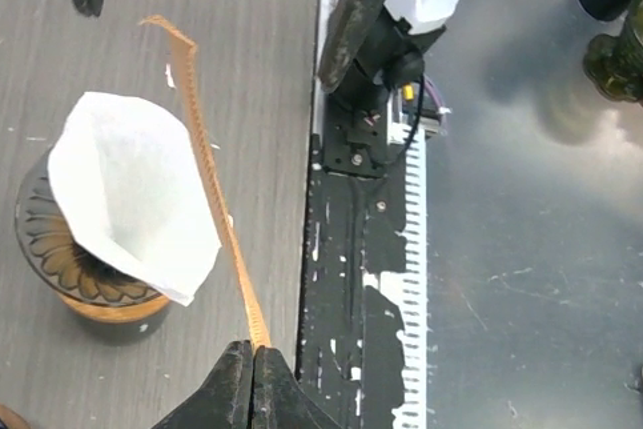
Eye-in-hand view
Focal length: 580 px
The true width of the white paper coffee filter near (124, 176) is 9.5 cm.
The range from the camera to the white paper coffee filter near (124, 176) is 31.0 cm.
